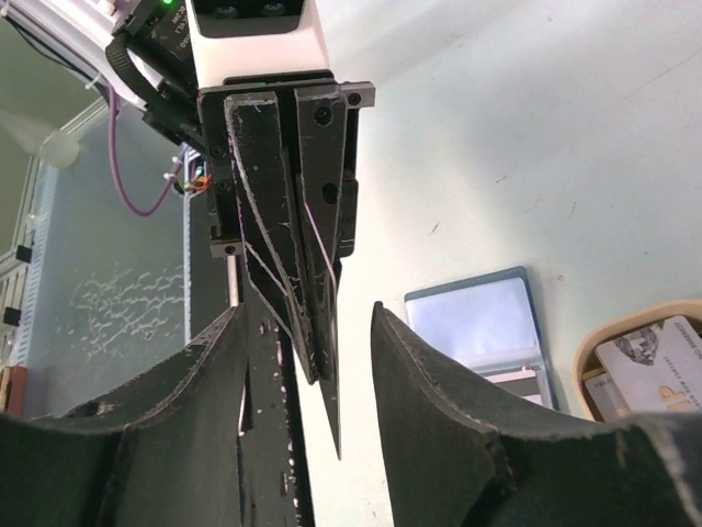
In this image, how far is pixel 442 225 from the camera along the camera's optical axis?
441 millimetres

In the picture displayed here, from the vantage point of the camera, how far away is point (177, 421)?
6.8cm

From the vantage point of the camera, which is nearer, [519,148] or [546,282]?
[546,282]

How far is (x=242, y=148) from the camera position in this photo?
191 mm

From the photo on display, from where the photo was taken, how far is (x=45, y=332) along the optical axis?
2.252 ft

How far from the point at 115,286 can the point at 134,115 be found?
337 millimetres

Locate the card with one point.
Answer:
(331, 417)

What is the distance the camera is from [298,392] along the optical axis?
448 millimetres

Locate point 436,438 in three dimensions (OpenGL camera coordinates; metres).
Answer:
(0.013, -0.026, -0.073)

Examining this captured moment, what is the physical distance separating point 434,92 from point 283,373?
32.8cm

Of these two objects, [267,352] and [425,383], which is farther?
[267,352]

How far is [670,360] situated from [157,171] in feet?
2.173

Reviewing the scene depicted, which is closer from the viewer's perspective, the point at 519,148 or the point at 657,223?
the point at 657,223

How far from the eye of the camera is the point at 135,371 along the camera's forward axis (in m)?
0.558

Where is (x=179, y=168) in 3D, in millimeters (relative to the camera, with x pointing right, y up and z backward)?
(-249, 137, -665)

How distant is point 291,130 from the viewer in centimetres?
20.0

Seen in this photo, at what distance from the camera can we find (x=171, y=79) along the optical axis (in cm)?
25.9

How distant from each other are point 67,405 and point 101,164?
41.8cm
